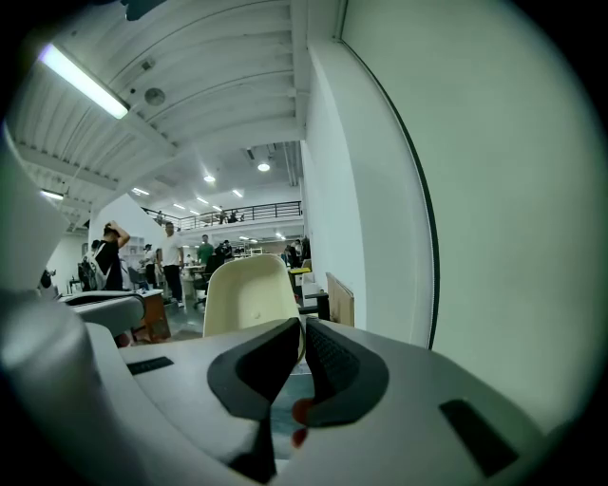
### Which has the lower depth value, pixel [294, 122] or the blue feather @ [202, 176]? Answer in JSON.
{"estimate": null}

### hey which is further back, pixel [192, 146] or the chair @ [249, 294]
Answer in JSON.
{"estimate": "pixel [192, 146]"}

